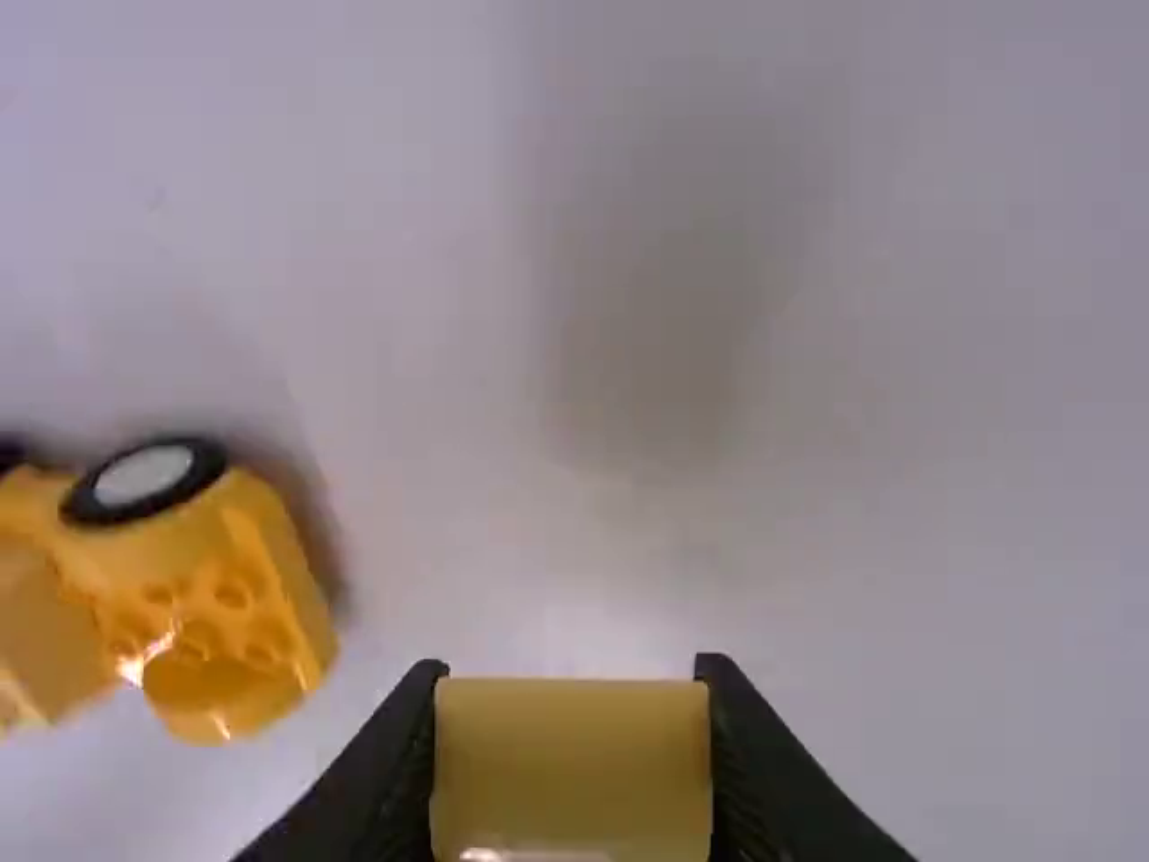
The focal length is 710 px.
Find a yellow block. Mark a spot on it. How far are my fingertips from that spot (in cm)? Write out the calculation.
Where the fingertips would meet: at (581, 697), depth ≈ 9.5 cm
Yellow block: at (571, 771), depth ≈ 7.1 cm
Forward = object depth − fingertip depth = 7.1 − 9.5 = -2.4 cm
Right of the fingertips ≈ -0.1 cm
Down from the fingertips ≈ -0.1 cm
Straight-line distance = √(forward² + right² + down²) = √((-2.4)² + (-0.1)² + (-0.1)²) = 2.4 cm
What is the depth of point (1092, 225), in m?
0.10
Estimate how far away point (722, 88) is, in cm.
9.7
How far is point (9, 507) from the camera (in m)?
0.13
